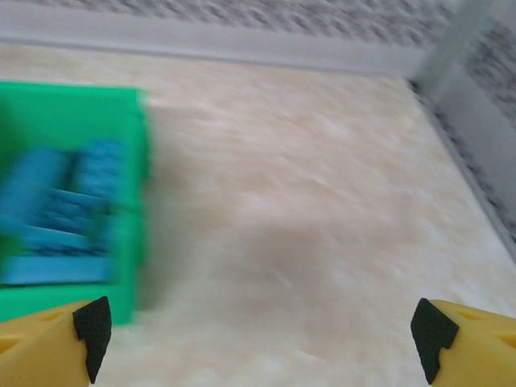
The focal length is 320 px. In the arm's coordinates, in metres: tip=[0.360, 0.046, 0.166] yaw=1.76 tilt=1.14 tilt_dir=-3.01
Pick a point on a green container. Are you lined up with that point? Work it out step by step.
Green container: at (60, 117)
Where the gripper would land if it went straight down: below the picture
Offset right in the picture ≈ -0.157 m
Offset up in the picture ≈ 0.187 m
Picture right, in the arm's axes = (cos(yaw), sin(yaw)) = (cos(1.76), sin(1.76)) = (-0.188, 0.982)
Picture up, in the arm's axes = (-sin(yaw), cos(yaw)) = (-0.982, -0.188)
Move = offset right × picture right + offset up × picture up = -0.157 × (-0.188, 0.982) + 0.187 × (-0.982, -0.188) = (-0.154, -0.189) m
Target = tip + move = (0.360, 0.046) + (-0.154, -0.189) = (0.206, -0.143) m
Length of the move = √((-0.154)² + (-0.189)²) = 0.244 m
Lined up (within 0.02 m)? 0.244 ≥ 0.02, so no
